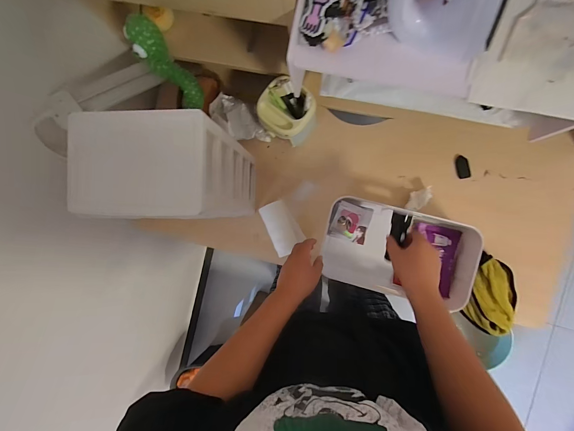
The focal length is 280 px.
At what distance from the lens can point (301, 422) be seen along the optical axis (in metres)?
0.255

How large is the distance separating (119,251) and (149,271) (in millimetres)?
184

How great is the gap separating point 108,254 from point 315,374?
57.7cm

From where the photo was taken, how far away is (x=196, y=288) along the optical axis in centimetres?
127.0

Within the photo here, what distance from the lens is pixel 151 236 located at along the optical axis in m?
0.848

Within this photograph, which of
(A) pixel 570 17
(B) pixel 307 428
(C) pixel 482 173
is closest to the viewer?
(B) pixel 307 428

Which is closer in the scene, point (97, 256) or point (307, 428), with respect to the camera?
point (307, 428)

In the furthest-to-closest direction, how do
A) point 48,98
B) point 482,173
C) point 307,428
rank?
point 482,173 > point 48,98 > point 307,428

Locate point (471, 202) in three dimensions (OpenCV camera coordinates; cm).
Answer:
(43.2, -3.0, 64.2)

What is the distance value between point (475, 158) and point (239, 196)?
20.52 inches

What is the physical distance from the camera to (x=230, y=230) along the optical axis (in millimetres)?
1400

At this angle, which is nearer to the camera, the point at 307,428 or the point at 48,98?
the point at 307,428

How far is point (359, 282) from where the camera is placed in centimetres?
63.0

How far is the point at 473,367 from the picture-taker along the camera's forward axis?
0.352 metres

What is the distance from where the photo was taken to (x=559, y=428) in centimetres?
120.2

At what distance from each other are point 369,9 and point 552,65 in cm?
23.8

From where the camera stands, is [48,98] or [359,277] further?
[359,277]

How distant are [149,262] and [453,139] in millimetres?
905

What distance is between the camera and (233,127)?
57.7cm

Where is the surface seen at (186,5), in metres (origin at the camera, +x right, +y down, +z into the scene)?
(-0.162, -0.339, 0.449)

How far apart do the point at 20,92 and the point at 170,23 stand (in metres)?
0.305

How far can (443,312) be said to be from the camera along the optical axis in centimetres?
39.0

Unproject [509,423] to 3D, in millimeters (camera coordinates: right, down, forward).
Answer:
(256, 239, 317)
